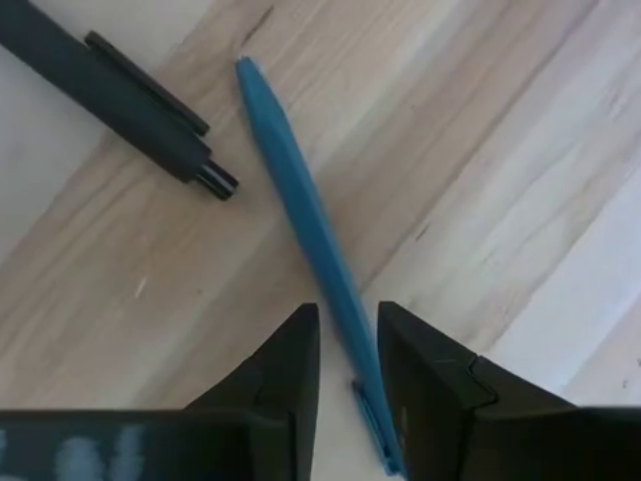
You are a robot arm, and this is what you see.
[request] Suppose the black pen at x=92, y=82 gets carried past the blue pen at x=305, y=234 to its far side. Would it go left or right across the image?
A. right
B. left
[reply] A
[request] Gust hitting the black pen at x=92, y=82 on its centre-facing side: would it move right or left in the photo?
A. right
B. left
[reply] B
